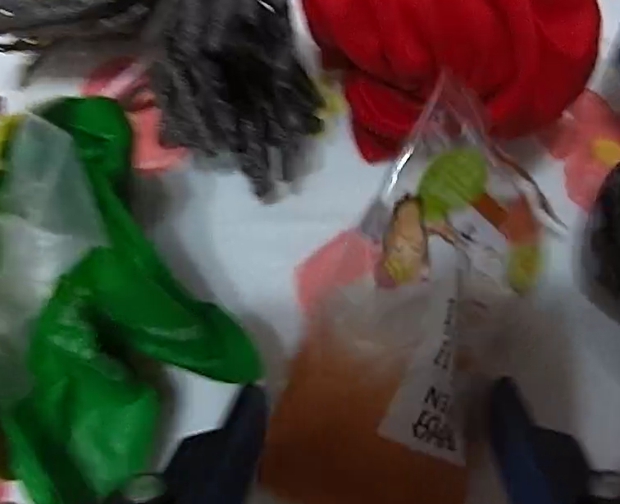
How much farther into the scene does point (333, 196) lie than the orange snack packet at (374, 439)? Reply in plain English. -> Around 55 millimetres deeper.
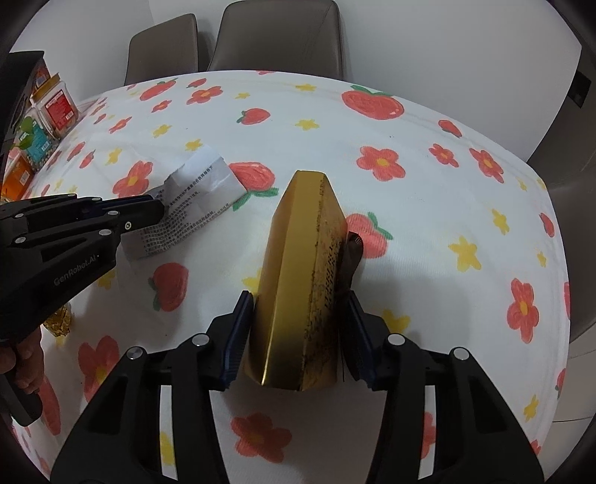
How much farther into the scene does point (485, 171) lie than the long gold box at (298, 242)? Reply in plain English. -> Around 90 millimetres deeper.
